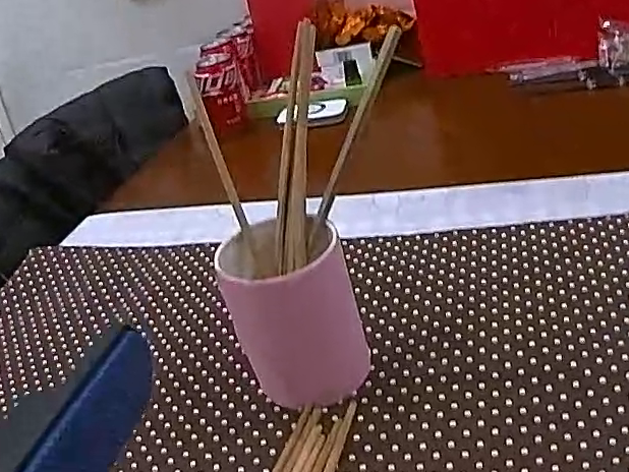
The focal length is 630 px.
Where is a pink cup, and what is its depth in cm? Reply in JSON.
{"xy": [297, 326], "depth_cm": 36.4}
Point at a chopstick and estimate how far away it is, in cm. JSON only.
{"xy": [337, 445], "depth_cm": 35.4}
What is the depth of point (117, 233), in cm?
65.8
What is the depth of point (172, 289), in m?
0.55
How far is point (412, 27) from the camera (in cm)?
104.3
